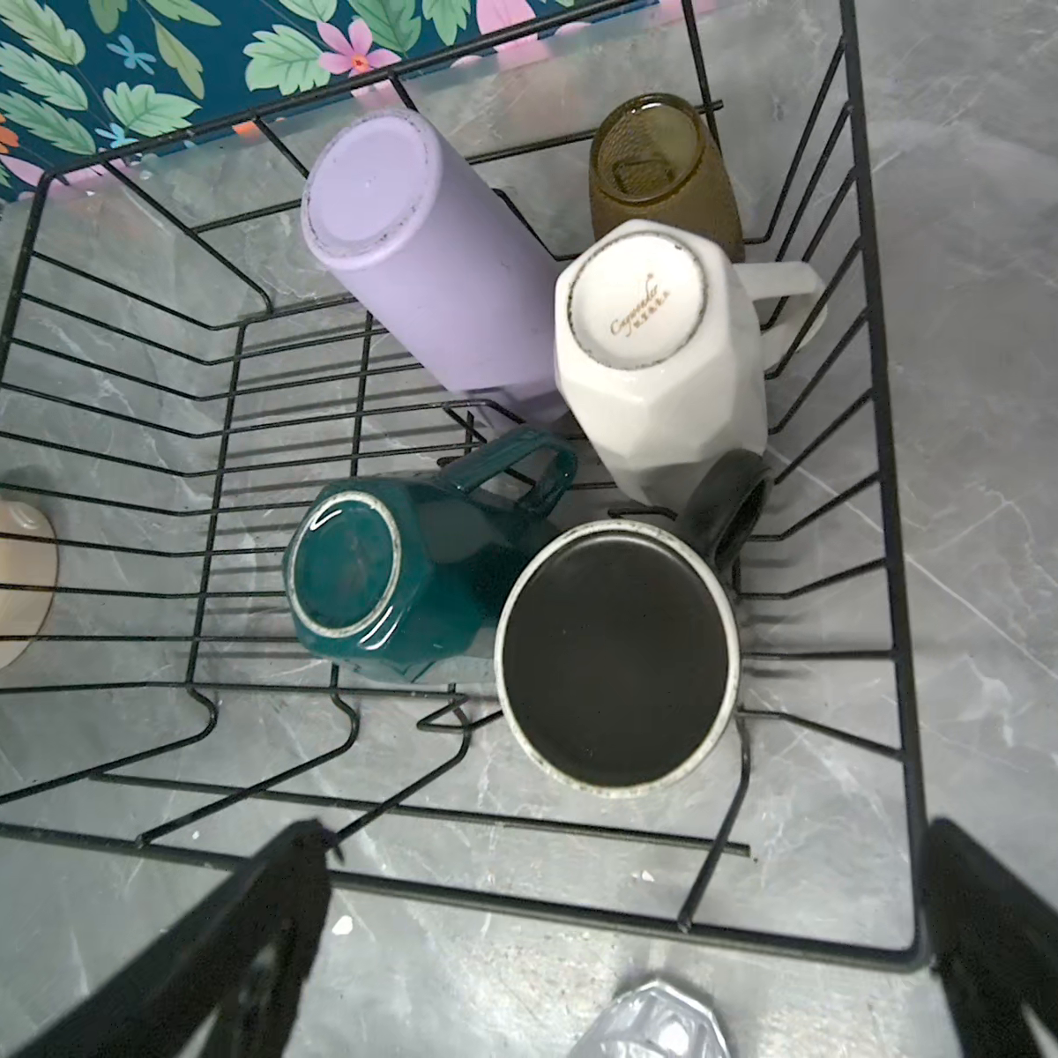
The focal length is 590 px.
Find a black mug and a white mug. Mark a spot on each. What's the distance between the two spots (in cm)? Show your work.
Black mug: pixel (614, 644), depth ≈ 18.8 cm
White mug: pixel (667, 354), depth ≈ 18.3 cm
Gap across the image ≈ 8.6 cm
Depth gap = 18.8 − 18.3 = 0.5 cm
Total distance = √(gap across the image² + depth gap²) = √(8.6² + 0.5²) = 8.6 cm
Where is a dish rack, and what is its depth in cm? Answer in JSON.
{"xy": [297, 372], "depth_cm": 41.4}
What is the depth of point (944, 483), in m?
0.280
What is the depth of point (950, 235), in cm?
30.3
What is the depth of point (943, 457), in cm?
28.3
